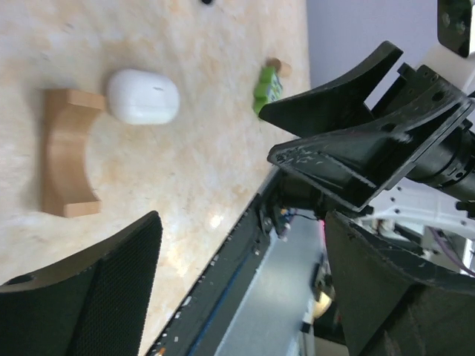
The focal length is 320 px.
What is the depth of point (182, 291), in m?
0.346
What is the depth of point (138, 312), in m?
0.114
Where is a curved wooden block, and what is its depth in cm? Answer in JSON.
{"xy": [75, 107], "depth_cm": 18.6}
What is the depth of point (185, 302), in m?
0.354
